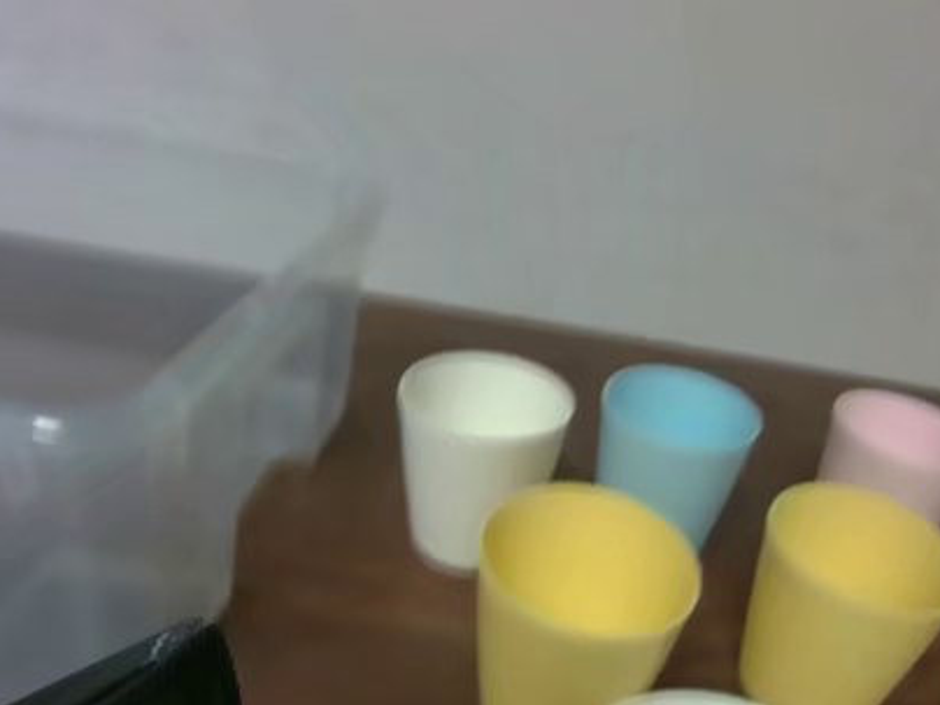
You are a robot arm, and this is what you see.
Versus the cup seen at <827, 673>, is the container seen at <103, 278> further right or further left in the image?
Left

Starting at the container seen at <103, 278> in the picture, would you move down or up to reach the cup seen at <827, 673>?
Down

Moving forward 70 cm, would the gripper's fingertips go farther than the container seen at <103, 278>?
Yes

